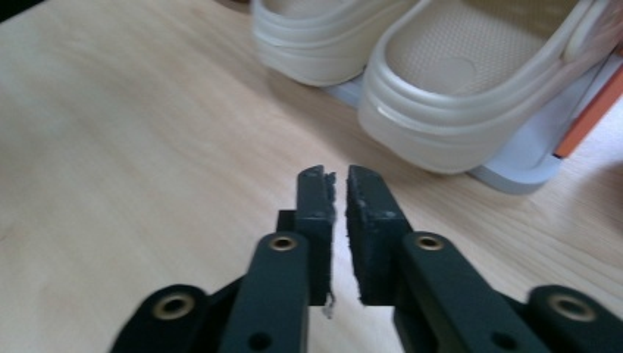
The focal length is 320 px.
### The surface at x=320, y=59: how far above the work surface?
Approx. 3.9 centimetres.

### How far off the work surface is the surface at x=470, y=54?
Approx. 4.3 centimetres.

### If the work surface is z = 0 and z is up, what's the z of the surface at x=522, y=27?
Approx. 5.1 centimetres.

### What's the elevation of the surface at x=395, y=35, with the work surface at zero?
Approx. 6.3 centimetres.

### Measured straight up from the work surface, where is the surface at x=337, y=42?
Approx. 4.8 centimetres.

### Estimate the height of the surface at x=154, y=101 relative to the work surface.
Approx. 0.0 centimetres.

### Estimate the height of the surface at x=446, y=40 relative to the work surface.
Approx. 4.6 centimetres.

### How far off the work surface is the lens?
Approx. 17.7 centimetres.

